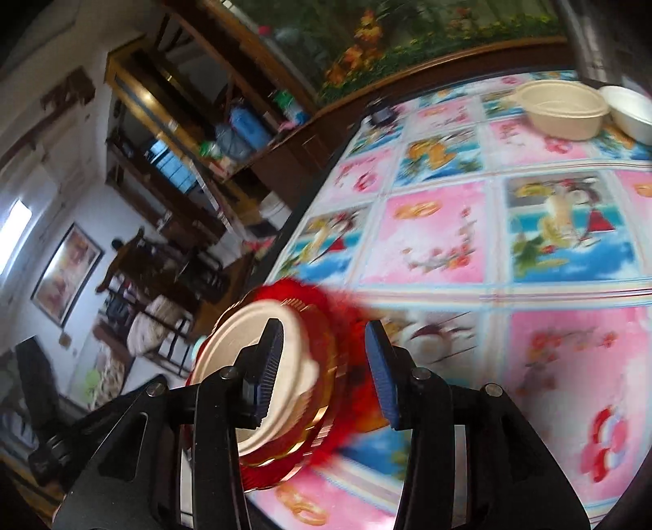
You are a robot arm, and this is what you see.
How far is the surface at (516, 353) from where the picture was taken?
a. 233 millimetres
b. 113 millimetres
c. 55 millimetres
b. 113 millimetres

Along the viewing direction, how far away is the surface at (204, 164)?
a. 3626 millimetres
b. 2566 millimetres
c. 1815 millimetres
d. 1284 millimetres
c. 1815 millimetres

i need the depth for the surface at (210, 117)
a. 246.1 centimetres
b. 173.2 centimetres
b. 173.2 centimetres

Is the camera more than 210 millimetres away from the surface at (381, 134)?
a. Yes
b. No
a. Yes

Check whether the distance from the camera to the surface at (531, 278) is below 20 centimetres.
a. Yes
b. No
a. Yes

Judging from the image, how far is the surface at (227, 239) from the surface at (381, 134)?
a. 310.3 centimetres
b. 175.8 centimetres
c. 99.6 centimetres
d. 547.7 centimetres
a. 310.3 centimetres

